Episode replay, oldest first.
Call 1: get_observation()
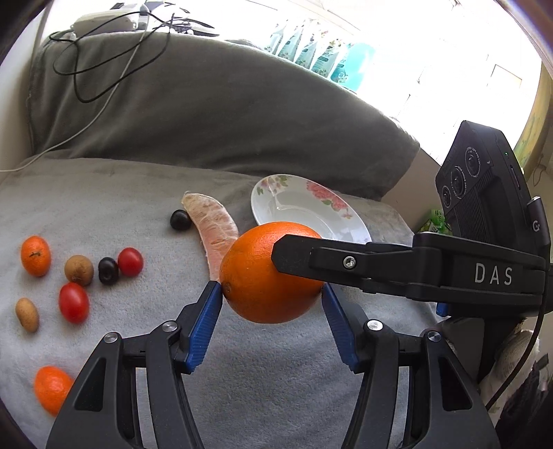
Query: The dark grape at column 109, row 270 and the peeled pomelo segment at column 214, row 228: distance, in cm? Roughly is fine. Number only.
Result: 11
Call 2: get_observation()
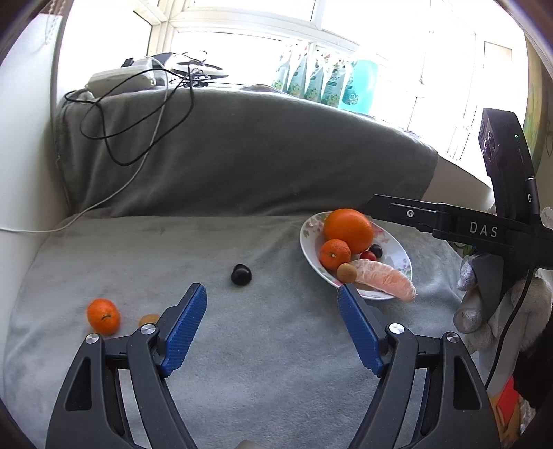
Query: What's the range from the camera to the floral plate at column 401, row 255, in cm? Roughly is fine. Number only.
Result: 29
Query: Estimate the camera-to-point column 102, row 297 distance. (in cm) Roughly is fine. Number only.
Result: 17
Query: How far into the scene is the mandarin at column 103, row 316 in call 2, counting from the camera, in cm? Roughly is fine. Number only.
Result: 14
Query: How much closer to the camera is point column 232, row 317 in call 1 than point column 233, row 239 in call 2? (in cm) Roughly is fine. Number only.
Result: 13
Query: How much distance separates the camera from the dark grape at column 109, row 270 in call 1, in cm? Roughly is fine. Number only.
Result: 14
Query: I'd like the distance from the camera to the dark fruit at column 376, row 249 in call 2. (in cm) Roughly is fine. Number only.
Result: 30
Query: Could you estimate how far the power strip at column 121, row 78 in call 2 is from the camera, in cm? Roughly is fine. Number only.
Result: 21
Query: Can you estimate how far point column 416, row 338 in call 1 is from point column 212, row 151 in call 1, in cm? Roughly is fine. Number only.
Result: 35
